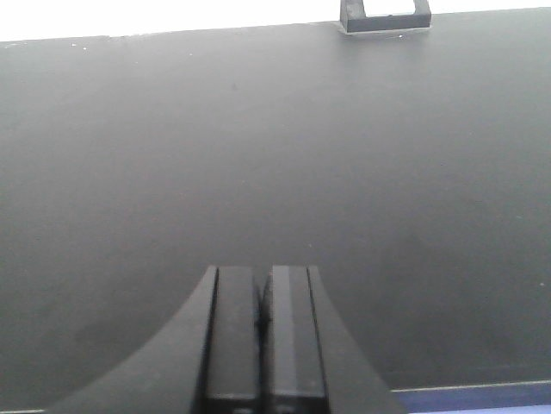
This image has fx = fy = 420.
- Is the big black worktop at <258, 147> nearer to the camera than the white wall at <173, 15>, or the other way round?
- I'd say the big black worktop.
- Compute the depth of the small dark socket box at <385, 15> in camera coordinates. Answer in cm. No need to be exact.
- It's about 80 centimeters away.
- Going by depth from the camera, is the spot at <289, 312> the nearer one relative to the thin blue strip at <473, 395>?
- Yes
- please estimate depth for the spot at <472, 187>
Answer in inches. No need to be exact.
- I'd estimate 15 inches.
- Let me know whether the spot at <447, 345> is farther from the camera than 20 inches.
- No
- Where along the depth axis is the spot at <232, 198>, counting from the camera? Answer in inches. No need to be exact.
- About 15 inches.
